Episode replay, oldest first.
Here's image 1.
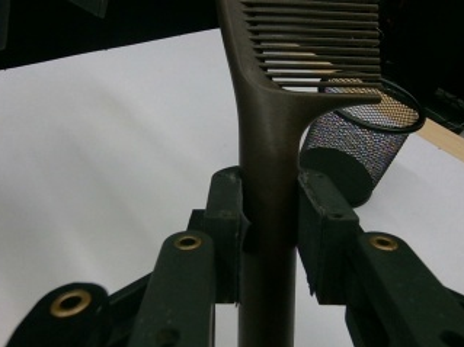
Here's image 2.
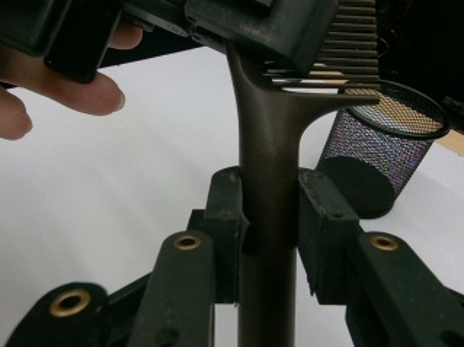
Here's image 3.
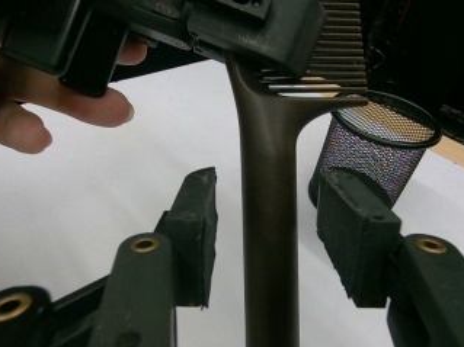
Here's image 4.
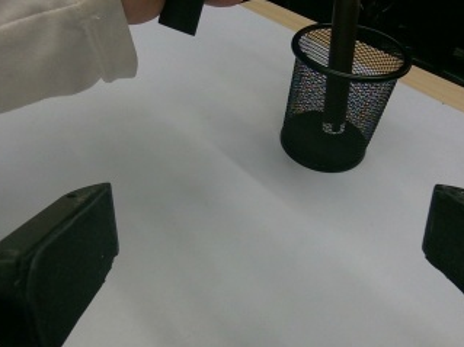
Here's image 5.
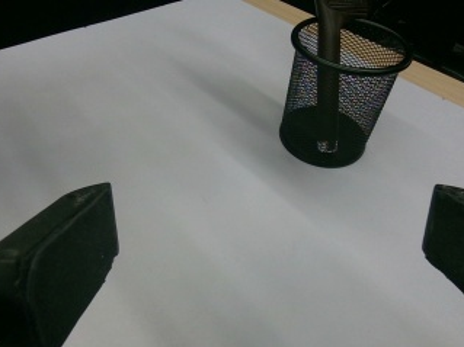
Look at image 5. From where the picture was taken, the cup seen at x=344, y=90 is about 22.0 cm away.
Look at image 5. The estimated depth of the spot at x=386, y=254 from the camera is 22.4 cm.
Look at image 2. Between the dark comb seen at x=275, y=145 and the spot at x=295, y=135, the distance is 0.7 cm.
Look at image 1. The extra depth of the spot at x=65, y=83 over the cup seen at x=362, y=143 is 14.4 cm.
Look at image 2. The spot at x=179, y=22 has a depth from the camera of 11.6 cm.
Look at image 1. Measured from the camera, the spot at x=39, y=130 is 32.3 cm away.
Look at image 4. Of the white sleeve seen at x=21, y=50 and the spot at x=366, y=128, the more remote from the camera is the spot at x=366, y=128.
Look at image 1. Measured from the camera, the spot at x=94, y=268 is 23.0 cm away.
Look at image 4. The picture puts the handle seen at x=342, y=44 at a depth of 22.2 cm.
